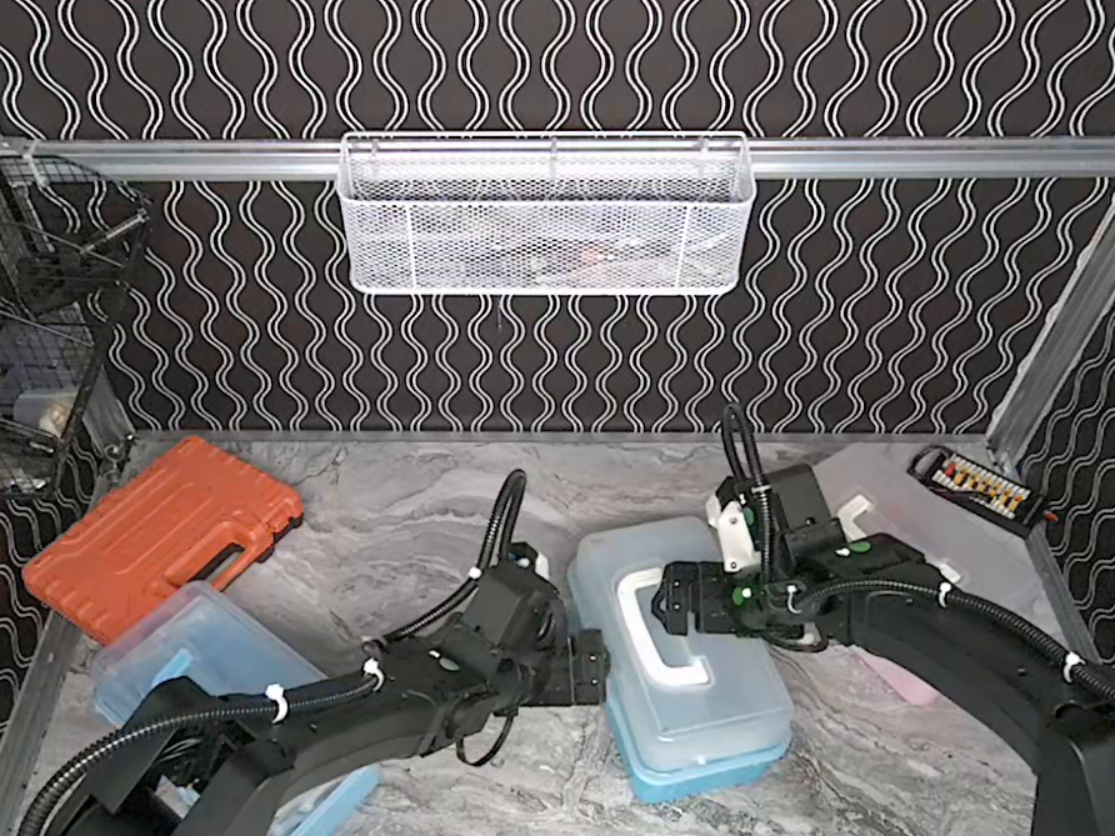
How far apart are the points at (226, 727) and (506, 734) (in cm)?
34.5
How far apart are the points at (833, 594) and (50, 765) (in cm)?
77.3
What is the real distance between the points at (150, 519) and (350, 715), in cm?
60.1
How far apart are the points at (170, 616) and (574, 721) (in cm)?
42.2
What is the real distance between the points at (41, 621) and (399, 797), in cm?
49.7
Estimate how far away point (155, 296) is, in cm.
110.7
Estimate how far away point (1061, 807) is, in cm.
49.2
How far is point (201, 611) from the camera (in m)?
0.948
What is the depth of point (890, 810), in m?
0.911
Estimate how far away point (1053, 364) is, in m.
1.134
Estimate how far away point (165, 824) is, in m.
0.504
